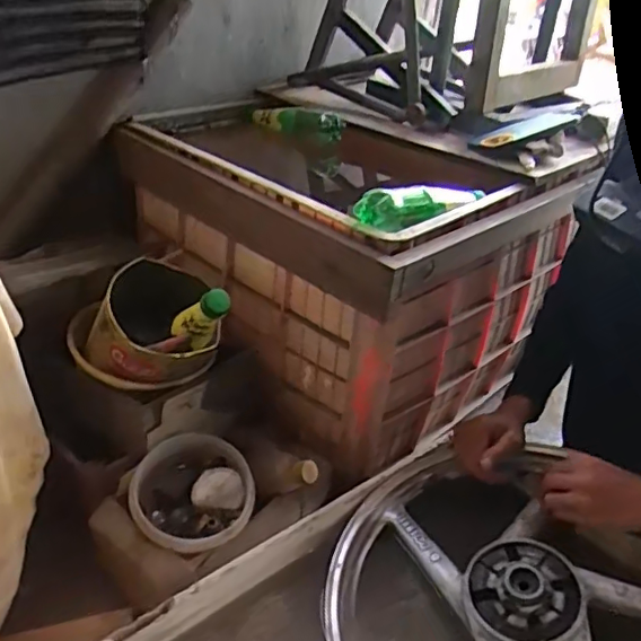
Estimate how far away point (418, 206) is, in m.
0.809
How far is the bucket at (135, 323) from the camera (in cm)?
86.0
